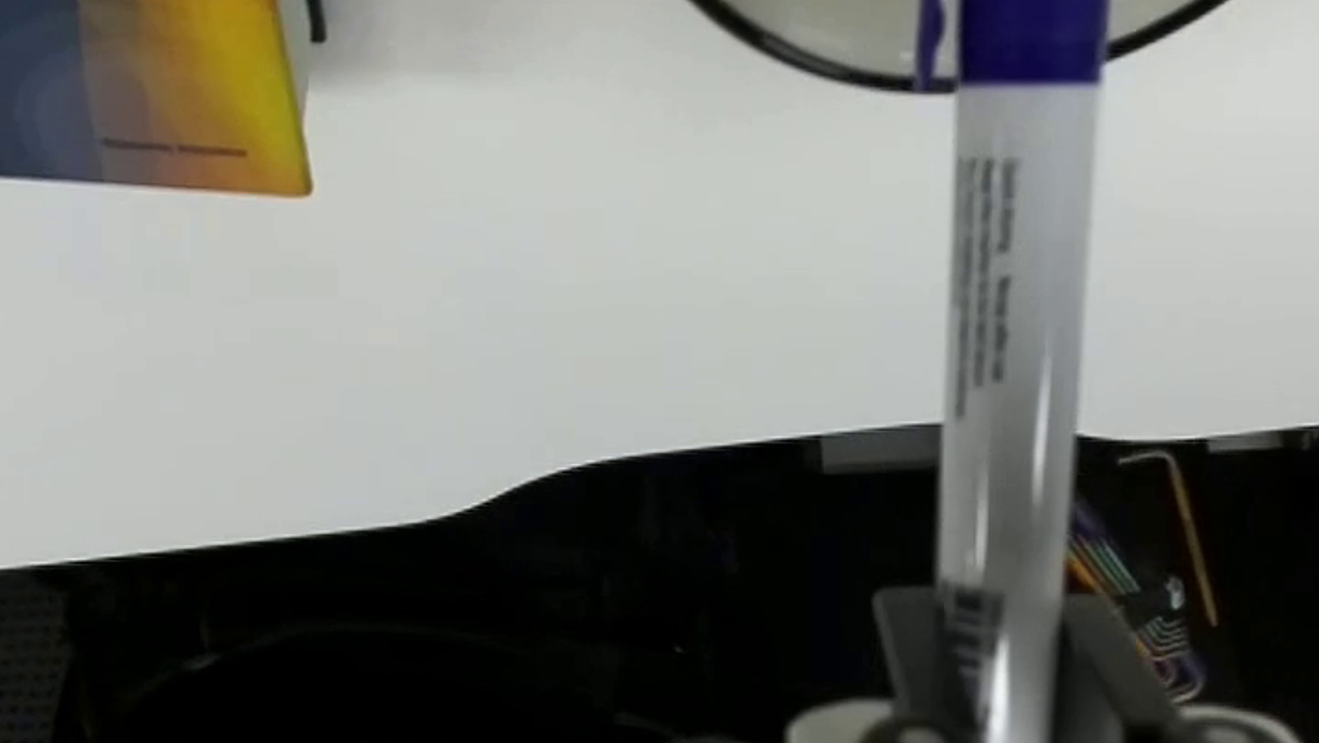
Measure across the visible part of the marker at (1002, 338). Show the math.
True size: about 1.4 cm
Edge pixels: (950, 336), (1079, 343)
Apparent size = sqrt((1079 - 950)^2 + (343 - 336)^2) = 129 px
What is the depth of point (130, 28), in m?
0.232
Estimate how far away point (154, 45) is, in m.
0.236
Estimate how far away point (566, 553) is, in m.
0.666
